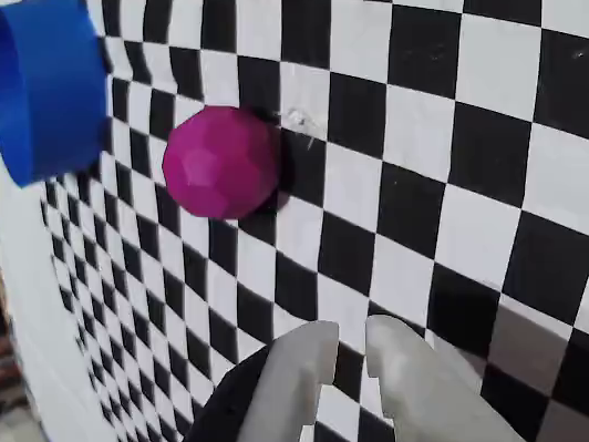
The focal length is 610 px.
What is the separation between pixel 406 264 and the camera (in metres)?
0.154

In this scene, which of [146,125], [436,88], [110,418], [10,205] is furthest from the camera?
[10,205]

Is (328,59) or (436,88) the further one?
(328,59)

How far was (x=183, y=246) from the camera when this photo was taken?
0.243 m

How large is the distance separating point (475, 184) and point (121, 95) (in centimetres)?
17.8

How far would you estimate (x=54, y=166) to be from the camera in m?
0.273

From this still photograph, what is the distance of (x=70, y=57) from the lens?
0.250m

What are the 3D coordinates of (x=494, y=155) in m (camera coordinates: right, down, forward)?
(0.043, -0.014, 0.126)

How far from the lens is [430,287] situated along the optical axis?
14.9 cm

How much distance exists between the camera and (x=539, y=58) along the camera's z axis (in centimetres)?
11.1

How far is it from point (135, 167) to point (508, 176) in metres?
0.180

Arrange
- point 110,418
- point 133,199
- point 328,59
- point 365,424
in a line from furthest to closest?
point 110,418 > point 133,199 > point 365,424 > point 328,59

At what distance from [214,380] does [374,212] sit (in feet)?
0.427

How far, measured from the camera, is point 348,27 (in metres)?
0.148

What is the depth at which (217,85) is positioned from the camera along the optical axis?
196mm

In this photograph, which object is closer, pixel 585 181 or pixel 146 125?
pixel 585 181

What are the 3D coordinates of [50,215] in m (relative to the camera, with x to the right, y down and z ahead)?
(-0.167, -0.004, 0.385)

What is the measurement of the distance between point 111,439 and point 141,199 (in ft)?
0.833

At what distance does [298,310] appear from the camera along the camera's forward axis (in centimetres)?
19.3

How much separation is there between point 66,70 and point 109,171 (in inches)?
2.30

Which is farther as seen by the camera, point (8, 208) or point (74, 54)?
point (8, 208)

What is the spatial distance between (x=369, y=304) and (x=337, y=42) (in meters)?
0.072

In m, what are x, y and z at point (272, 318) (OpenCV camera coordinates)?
(-0.007, 0.033, 0.206)
